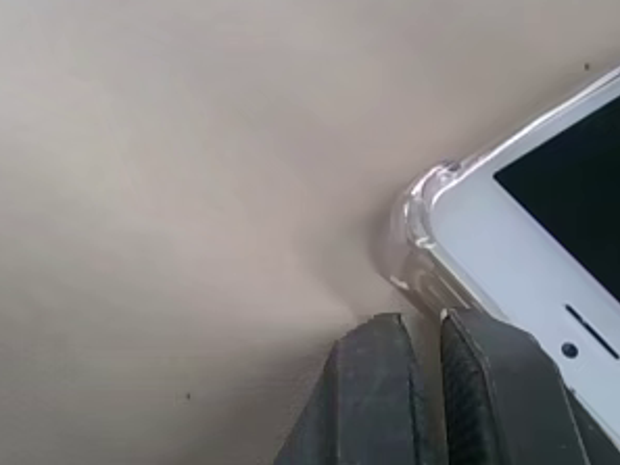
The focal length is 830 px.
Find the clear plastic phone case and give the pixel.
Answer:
(426, 215)

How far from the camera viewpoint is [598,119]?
0.398ft

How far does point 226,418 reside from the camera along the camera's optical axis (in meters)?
0.10

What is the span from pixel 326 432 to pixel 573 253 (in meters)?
0.05

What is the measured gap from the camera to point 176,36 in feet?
0.42

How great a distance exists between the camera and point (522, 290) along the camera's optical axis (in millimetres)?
103

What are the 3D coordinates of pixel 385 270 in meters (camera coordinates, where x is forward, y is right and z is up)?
(0.113, 0.010, -0.005)

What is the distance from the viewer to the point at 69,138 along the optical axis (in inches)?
4.55

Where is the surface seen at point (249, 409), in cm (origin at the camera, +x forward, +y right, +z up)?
(9.8, -0.7, -2.1)

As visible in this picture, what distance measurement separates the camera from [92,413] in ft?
0.31

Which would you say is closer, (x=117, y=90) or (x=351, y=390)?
(x=351, y=390)

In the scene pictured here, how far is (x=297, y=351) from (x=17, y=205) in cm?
4.1

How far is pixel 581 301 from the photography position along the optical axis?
10.4 centimetres

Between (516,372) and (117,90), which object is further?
(117,90)

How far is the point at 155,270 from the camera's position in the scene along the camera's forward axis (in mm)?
106

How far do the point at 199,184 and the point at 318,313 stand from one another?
0.03m

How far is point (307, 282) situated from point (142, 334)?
0.074ft

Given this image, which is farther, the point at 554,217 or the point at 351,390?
the point at 554,217
